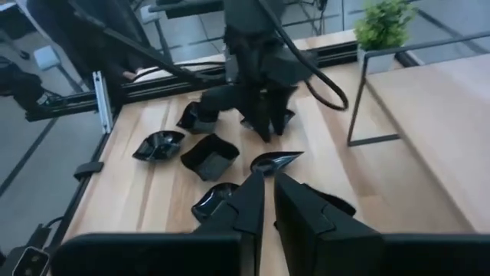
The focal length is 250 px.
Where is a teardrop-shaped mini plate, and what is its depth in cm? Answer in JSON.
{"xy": [269, 162], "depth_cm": 44.1}
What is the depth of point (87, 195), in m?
0.482
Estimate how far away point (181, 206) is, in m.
0.428
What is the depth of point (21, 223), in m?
1.478
